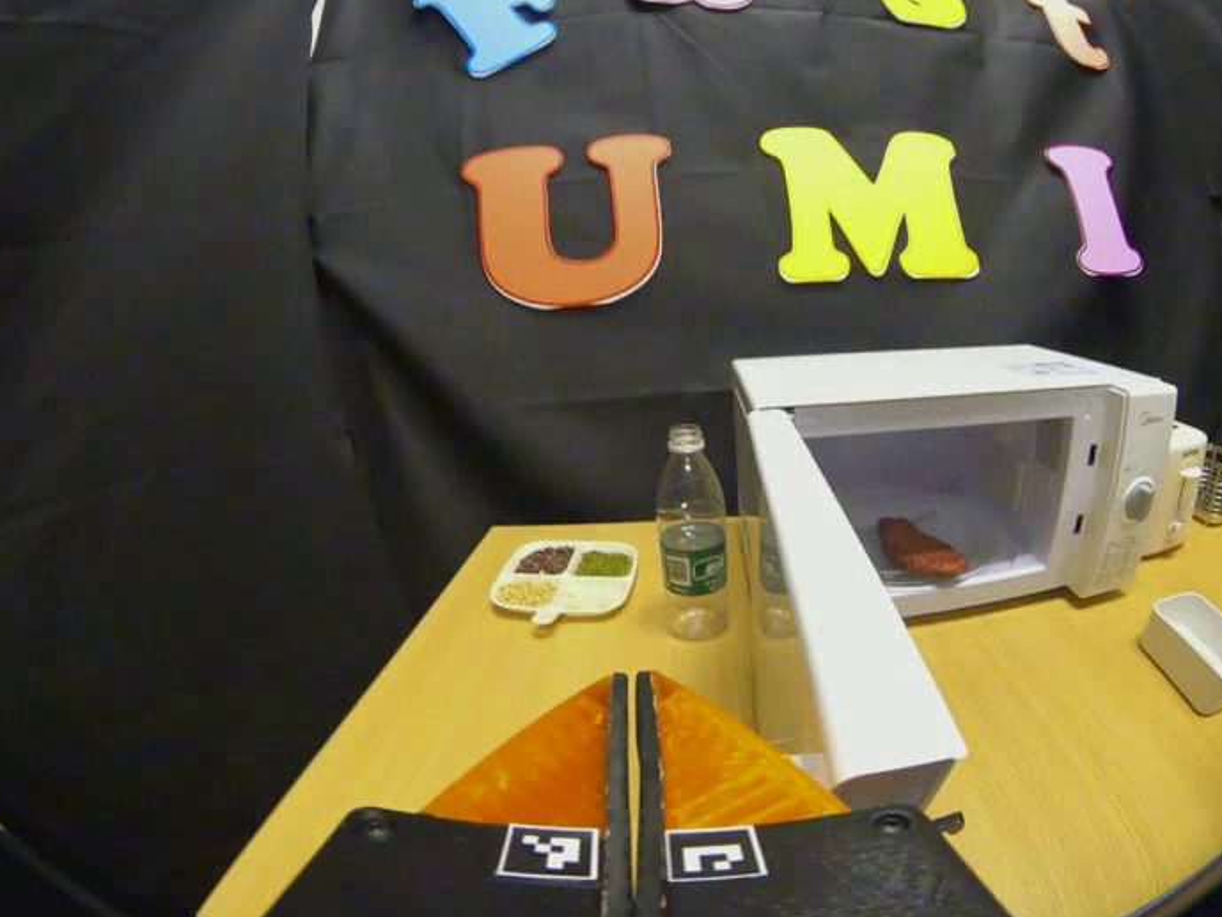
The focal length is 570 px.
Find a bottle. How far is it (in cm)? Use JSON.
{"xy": [689, 502], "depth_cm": 45.4}
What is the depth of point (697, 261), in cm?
75.8
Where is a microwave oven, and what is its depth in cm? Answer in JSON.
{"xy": [1011, 446], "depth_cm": 49.2}
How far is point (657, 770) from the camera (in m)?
0.09
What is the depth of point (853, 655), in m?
0.12
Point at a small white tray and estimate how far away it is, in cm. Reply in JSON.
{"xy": [586, 596], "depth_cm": 52.9}
